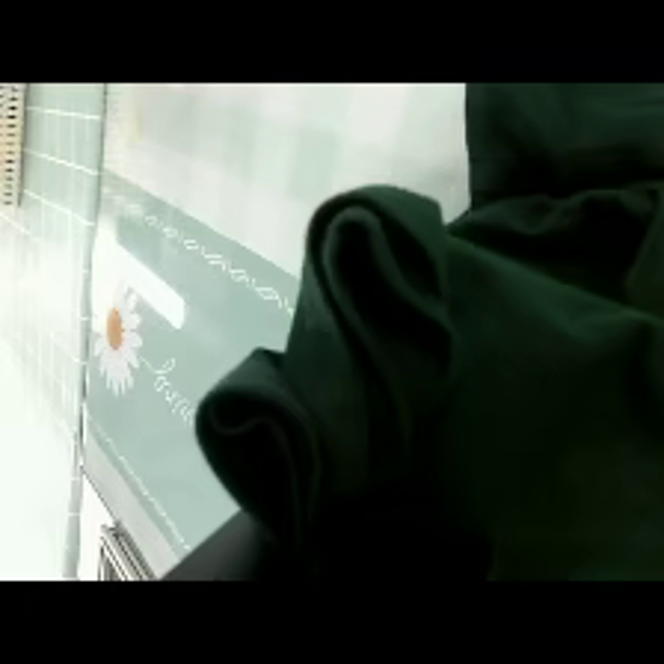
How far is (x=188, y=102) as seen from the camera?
0.460 meters

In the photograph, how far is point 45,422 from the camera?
835mm

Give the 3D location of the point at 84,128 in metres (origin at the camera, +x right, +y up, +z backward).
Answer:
(-0.190, 0.224, -0.635)

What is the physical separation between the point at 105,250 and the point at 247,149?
0.262m

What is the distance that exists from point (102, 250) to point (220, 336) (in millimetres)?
233

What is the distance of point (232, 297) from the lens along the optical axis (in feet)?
1.428

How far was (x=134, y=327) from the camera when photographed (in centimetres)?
58.0

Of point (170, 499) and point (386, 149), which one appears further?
point (170, 499)

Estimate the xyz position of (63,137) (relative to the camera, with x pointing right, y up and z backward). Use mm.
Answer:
(-227, 234, -689)

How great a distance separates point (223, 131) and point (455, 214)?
204 mm

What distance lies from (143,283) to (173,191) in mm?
92

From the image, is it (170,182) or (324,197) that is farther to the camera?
(170,182)

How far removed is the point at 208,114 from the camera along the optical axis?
0.438 metres

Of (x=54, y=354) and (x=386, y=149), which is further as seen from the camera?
(x=54, y=354)

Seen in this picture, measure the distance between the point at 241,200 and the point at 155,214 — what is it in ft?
0.430

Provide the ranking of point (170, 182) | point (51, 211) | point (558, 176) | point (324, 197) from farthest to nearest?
point (51, 211)
point (170, 182)
point (324, 197)
point (558, 176)

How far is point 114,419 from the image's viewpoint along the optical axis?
64.0 cm

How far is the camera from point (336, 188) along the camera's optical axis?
1.105ft

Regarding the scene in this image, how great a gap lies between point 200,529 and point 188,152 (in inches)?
10.80

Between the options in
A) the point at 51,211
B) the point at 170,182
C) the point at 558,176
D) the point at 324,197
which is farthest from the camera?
the point at 51,211

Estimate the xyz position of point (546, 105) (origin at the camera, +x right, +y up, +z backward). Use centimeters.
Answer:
(8.6, 8.8, -22.8)

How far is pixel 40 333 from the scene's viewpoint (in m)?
0.831

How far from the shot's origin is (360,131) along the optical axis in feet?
1.053
